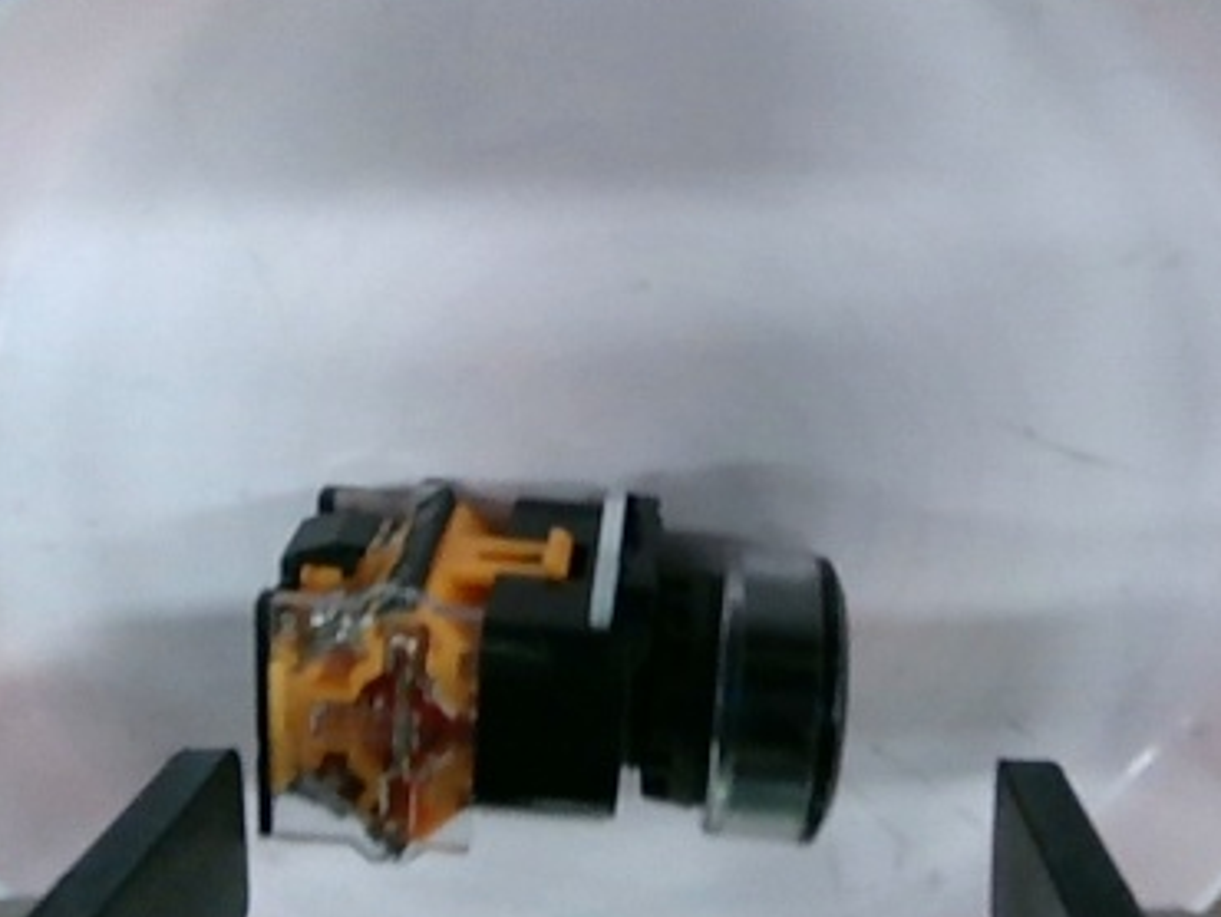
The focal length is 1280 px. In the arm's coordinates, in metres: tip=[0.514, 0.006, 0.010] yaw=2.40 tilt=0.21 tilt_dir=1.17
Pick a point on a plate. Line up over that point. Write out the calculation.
Plate: at (612, 123)
Where the gripper would land: (628, 745)
Gap right in the image ≈ 0.001 m
Gap up in the image ≈ 0.083 m
Image right, in the arm's axes = (cos(yaw), sin(yaw)) = (cos(2.40), sin(2.40)) = (-0.737, 0.675)
Image up, in the arm's axes = (-sin(yaw), cos(yaw)) = (-0.675, -0.737)
Move = gap right × image right + gap up × image up = 0.001 × (-0.737, 0.675) + 0.083 × (-0.675, -0.737) = (-0.057, -0.060) m
New position = tip + move = (0.514, 0.006) + (-0.057, -0.060) = (0.457, -0.054) m
Distance to move = √((-0.057)² + (-0.060)²) = 0.083 m
Already lined up (within 0.02 m)? 0.083 ≥ 0.02, so no
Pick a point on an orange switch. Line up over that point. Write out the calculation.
Orange switch: at (542, 667)
Where the gripper would land: (628, 745)
Gap right in the image ≈ -0.009 m
Gap up in the image ≈ 0.029 m
Image right, in the arm's axes = (cos(yaw), sin(yaw)) = (cos(2.40), sin(2.40)) = (-0.737, 0.675)
Image up, in the arm's axes = (-sin(yaw), cos(yaw)) = (-0.675, -0.737)
Move = gap right × image right + gap up × image up = -0.009 × (-0.737, 0.675) + 0.029 × (-0.675, -0.737) = (-0.013, -0.027) m
New position = tip + move = (0.514, 0.006) + (-0.013, -0.027) = (0.501, -0.021) m
Distance to move = √((-0.013)² + (-0.027)²) = 0.030 m
Already lined up (within 0.02 m)? 0.030 ≥ 0.02, so no
